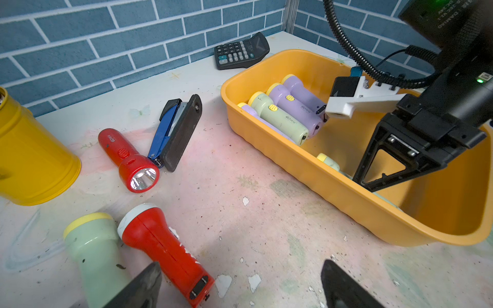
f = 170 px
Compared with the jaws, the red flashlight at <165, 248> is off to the left.
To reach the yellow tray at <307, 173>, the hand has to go right.
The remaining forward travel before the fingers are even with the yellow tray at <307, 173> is 14 centimeters.
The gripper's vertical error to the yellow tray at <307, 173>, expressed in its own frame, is 3 centimeters down.
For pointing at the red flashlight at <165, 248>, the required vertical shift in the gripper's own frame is down.
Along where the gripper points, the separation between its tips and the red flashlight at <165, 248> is 6 centimeters.
